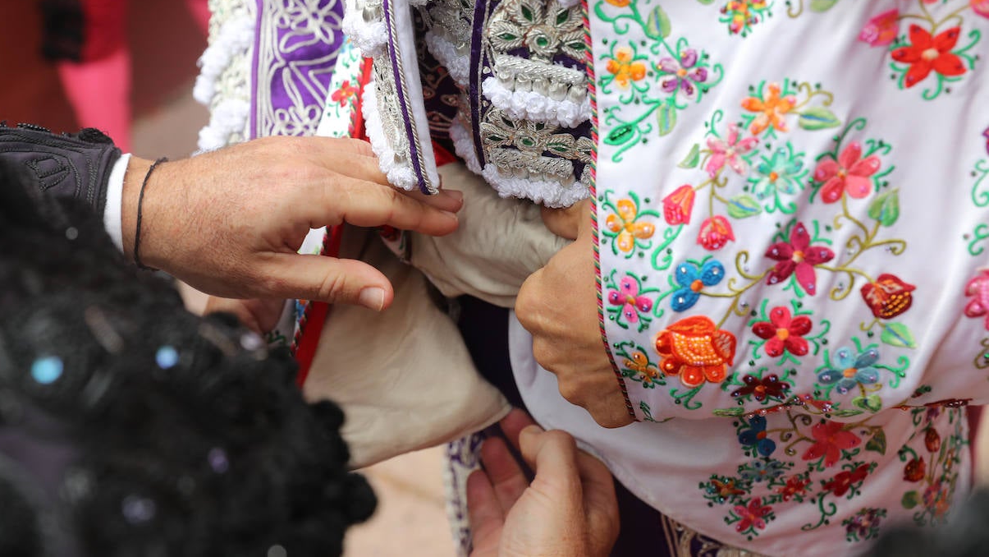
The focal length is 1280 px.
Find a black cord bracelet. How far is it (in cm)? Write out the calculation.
Pixel: (141, 214)
Endpoints: (136, 266), (153, 163)
Size in pixels = √((153 - 136)² + (266 - 163)²) = 104 px
Physical size ≈ 6.0 cm
Distance from the camera = focal length · physical size / size in pixels = 1280 · 6.0 / 104 = 73.8 cm
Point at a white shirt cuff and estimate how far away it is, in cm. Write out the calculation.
Pixel: (116, 202)
Endpoints: (120, 155), (120, 251)
Size in pixels = 251 - 155 = 96 px
Physical size ≈ 5.5 cm
Distance from the camera = focal length · physical size / size in pixels = 1280 · 5.5 / 96 = 73.3 cm
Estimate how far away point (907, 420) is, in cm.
69.8
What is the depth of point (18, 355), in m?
0.457
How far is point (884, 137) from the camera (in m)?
0.548
